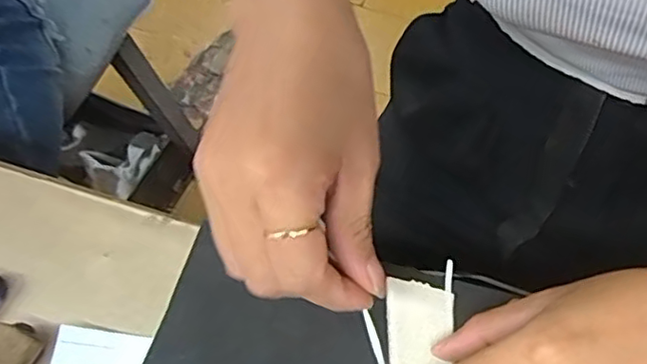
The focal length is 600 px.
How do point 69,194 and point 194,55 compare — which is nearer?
point 69,194

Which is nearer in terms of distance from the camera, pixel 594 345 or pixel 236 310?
pixel 594 345

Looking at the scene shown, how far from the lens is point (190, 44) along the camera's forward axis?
138.4 centimetres

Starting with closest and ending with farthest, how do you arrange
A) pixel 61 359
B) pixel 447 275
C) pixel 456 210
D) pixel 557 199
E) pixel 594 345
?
pixel 594 345, pixel 447 275, pixel 61 359, pixel 557 199, pixel 456 210

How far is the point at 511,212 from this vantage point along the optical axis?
38.5 centimetres

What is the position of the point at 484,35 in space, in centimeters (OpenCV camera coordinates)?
(10.9, -9.9, 40.4)

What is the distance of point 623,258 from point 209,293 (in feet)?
0.818

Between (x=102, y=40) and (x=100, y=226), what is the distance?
41.2 cm

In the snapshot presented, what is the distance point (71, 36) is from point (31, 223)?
0.387m

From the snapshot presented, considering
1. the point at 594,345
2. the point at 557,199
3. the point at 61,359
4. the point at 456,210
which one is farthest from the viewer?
the point at 456,210

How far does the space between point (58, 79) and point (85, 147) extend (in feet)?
1.282

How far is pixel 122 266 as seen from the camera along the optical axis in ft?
1.167

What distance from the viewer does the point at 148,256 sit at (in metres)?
0.355

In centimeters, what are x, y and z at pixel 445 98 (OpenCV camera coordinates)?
(8.4, -5.7, 40.9)

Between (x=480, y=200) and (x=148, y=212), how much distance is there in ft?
0.671

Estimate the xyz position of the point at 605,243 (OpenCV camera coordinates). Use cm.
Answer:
(18.1, 3.8, 35.8)

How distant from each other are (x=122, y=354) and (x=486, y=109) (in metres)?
0.256

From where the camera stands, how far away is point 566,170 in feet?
1.152

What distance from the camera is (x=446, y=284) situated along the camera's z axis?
0.291 meters

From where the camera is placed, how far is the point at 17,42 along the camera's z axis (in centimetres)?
63.1

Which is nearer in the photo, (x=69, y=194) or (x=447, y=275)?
(x=447, y=275)

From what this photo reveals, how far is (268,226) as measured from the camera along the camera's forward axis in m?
0.222

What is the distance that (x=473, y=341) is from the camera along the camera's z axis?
0.259 m
